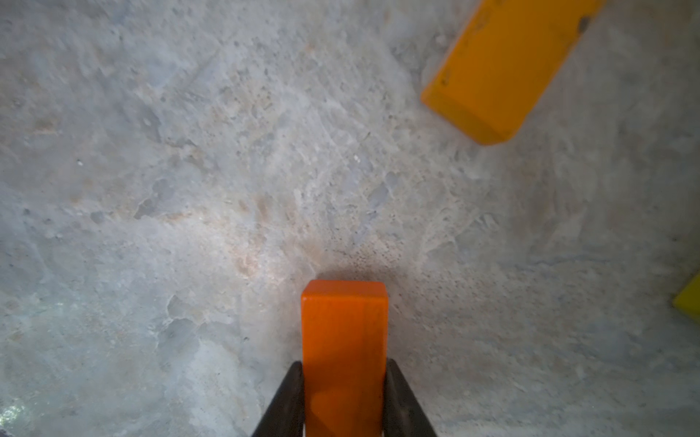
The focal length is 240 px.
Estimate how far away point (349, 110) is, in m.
0.087
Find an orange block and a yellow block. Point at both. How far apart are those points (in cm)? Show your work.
Orange block: pixel (343, 307), depth: about 7.9 cm
Yellow block: pixel (514, 44), depth: about 7.0 cm
Difference in the image plane: about 8.8 cm
Depth difference = 7.9 - 7.0 = 0.9 cm
Straight-line distance = sqrt(difference in the image plane^2 + depth difference^2) = sqrt(8.8^2 + 0.9^2) = 8.8 cm
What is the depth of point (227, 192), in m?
0.095
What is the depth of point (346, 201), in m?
0.094
